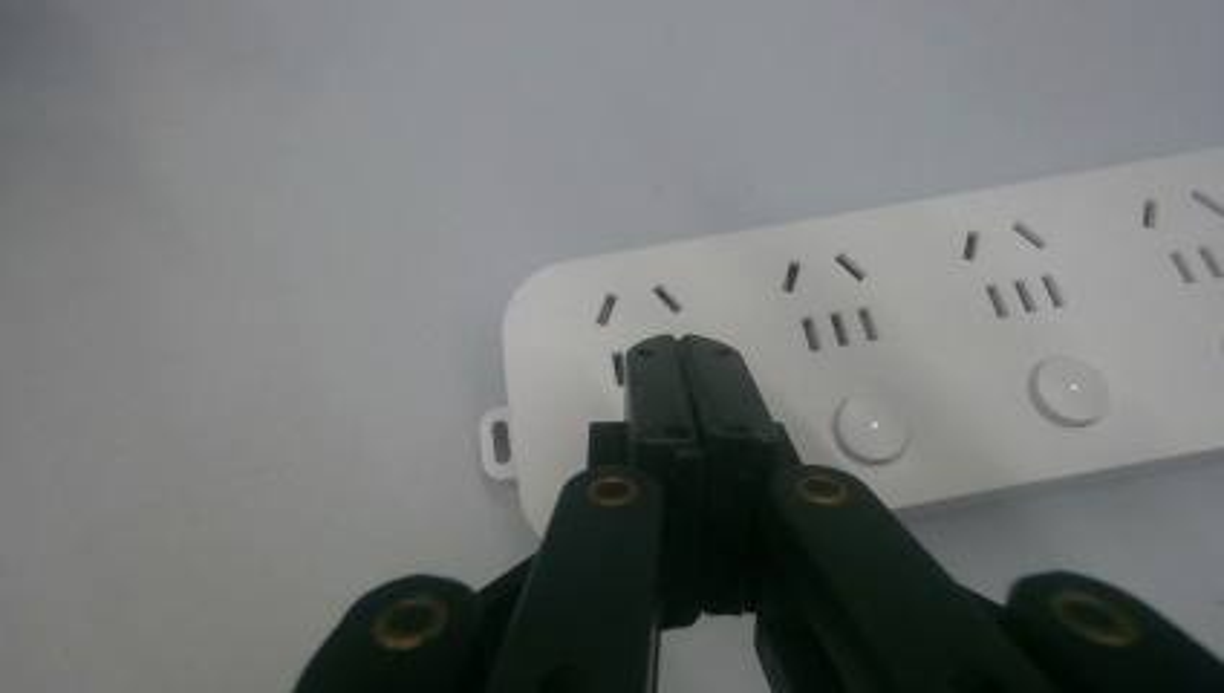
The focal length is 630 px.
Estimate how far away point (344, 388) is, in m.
0.17
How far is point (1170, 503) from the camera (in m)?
0.15
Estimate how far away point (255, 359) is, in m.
0.17
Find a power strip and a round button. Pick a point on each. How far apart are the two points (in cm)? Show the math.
Power strip: at (974, 333), depth ≈ 13.2 cm
Round button: at (1069, 391), depth ≈ 12.5 cm
Difference in the image plane ≈ 1.9 cm
Depth difference = 13.2 − 12.5 = 0.7 cm
Total distance = √(difference in the image plane² + depth difference²) = √(1.9² + 0.7²) = 2.0 cm
